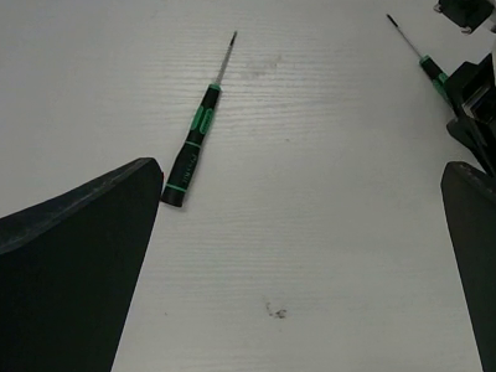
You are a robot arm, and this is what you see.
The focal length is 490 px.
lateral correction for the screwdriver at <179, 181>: left
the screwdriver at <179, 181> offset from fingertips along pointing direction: 108 mm
